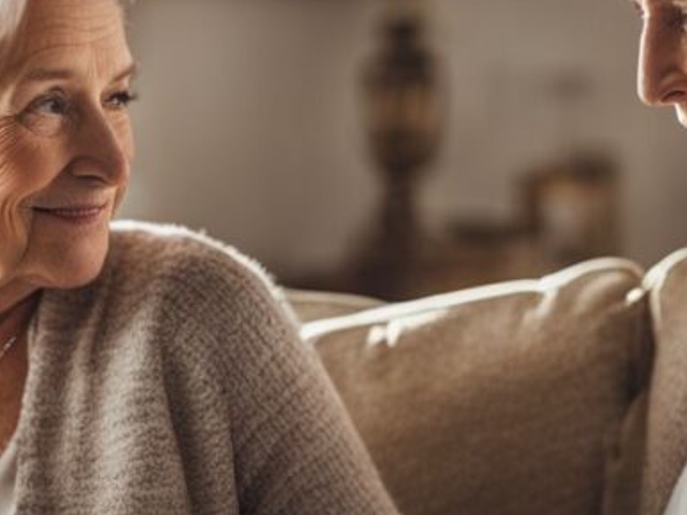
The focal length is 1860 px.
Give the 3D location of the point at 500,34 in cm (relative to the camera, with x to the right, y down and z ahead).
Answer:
(40, -57, 474)

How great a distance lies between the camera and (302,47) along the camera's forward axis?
470 centimetres

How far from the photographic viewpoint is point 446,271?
4311mm

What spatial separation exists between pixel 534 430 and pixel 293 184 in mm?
2935

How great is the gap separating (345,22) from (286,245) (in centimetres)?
58

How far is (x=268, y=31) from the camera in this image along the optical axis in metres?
4.67

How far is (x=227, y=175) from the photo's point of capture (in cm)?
467

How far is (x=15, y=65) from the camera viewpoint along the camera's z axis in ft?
5.59

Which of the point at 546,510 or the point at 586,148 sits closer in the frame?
the point at 546,510

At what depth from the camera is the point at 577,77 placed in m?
4.75

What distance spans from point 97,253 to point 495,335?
42 cm

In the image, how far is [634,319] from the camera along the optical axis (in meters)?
1.88

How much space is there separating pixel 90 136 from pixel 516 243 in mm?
2819

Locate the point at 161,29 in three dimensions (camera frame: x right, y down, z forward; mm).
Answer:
(-451, -566, 4616)

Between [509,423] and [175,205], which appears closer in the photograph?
[509,423]

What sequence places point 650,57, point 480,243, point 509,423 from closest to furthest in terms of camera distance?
1. point 650,57
2. point 509,423
3. point 480,243

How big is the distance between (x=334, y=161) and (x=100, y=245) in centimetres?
303

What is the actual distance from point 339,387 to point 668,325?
331 mm

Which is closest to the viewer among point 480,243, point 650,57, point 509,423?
point 650,57

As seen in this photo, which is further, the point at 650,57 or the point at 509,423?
the point at 509,423

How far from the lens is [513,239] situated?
4.47 metres

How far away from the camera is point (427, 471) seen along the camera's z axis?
1.81m

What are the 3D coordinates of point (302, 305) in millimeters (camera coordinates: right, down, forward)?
(-46, 54, 2077)
